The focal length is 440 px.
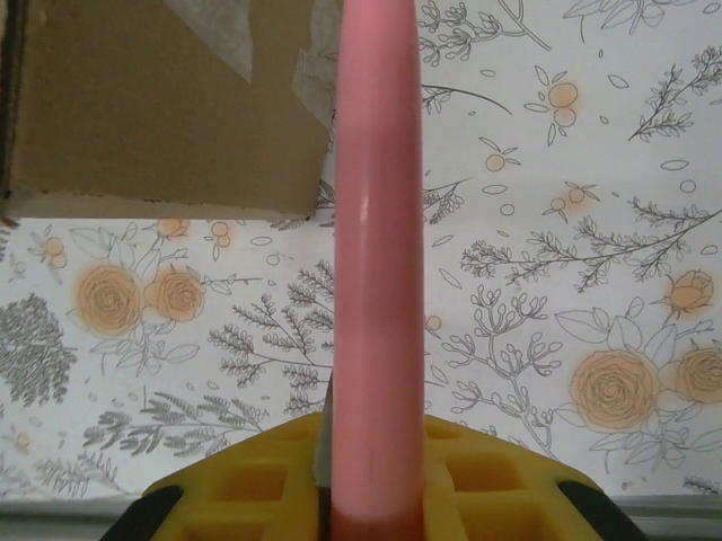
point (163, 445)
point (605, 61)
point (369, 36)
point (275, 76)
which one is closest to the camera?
point (369, 36)

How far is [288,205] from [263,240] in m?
0.050

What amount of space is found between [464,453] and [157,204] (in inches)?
3.25

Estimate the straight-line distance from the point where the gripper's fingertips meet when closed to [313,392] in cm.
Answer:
13.9

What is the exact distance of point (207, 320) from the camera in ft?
0.760

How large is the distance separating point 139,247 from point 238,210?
12.1 centimetres

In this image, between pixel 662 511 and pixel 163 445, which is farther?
pixel 163 445

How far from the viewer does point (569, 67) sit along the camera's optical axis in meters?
0.200

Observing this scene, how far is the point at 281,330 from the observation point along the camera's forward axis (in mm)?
227

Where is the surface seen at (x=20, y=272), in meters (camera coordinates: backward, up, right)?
(-0.245, -0.001, -0.193)

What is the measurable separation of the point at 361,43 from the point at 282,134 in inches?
3.82

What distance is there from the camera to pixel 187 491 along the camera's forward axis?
64 millimetres

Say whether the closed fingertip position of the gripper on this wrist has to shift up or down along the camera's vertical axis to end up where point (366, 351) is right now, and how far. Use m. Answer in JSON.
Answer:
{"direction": "up", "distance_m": 0.024}

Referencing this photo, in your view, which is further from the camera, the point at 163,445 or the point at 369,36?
the point at 163,445

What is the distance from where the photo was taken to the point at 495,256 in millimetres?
210

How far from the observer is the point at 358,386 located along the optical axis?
2.41 inches

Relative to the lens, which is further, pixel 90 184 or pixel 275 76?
pixel 275 76

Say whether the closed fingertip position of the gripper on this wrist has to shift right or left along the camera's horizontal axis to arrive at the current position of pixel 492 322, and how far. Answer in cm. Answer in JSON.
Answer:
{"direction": "right", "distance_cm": 6.1}

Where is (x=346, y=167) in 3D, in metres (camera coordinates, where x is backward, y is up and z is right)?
(-0.065, 0.015, -0.003)

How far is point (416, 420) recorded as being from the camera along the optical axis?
0.205 ft

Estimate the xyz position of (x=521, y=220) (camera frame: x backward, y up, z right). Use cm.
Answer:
(-20.8, 2.4, 7.4)

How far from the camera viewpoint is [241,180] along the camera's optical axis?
133mm

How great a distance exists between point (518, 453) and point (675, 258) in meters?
0.176

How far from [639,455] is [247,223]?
0.727 ft

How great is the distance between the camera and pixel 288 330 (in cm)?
22.6

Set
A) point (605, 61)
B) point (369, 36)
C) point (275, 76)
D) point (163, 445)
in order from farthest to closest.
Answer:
point (163, 445)
point (605, 61)
point (275, 76)
point (369, 36)

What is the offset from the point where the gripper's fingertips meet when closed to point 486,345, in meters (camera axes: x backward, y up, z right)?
(-0.120, -0.001, 0.058)
